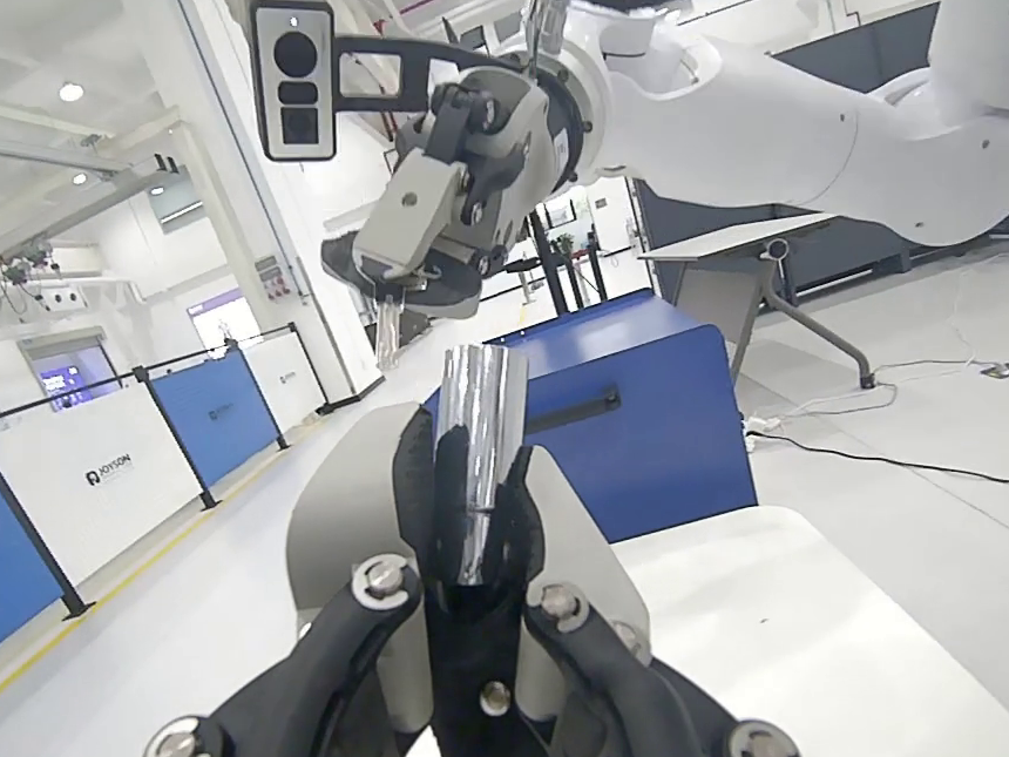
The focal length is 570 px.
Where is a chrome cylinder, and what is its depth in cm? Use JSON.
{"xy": [481, 403], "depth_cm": 12.5}
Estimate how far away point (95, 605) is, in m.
3.151
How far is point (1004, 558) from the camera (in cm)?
122.8
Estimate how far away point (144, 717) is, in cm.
185.2
